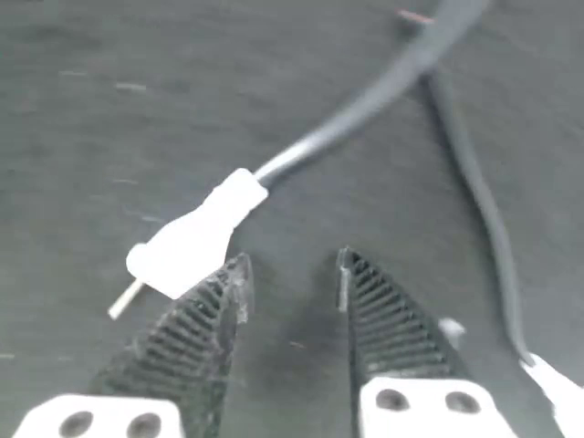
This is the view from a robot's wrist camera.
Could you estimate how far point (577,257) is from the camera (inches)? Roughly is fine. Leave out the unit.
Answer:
6
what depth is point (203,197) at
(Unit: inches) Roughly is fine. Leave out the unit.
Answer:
4
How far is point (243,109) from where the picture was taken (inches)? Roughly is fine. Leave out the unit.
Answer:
4
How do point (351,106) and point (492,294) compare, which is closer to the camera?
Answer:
point (351,106)
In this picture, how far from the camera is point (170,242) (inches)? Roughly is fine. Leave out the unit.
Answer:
5
